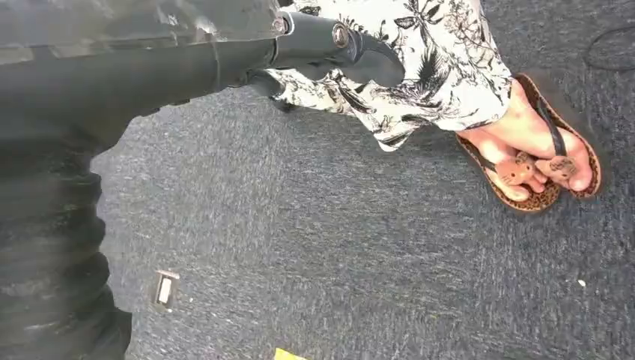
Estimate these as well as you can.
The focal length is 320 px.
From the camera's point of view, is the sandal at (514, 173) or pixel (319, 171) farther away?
pixel (319, 171)
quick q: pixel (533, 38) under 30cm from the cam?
No
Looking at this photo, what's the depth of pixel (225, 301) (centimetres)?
81.1
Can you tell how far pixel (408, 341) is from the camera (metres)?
0.548
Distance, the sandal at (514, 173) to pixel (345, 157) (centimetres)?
35.1
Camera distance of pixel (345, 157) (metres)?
0.712
